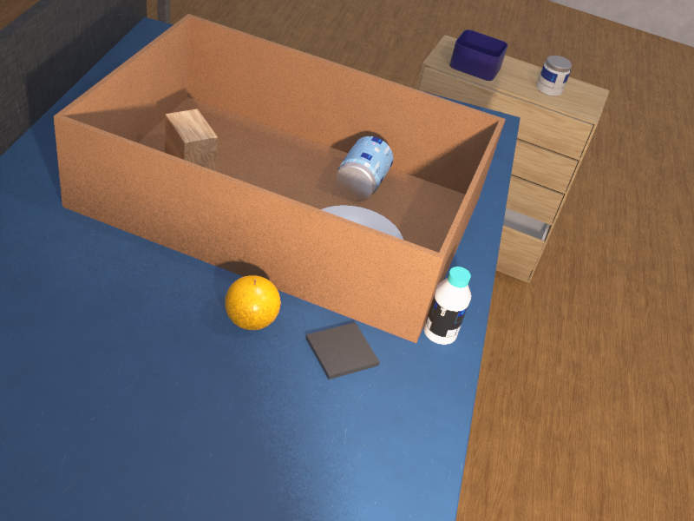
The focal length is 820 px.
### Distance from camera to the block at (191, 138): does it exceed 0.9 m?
Yes

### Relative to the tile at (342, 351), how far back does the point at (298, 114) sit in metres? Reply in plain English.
0.36 m, approximately.

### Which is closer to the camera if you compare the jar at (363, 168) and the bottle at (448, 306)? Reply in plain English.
The bottle.

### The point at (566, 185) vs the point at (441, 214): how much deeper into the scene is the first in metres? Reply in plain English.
1.04 m more distance.

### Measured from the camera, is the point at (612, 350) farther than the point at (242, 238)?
Yes

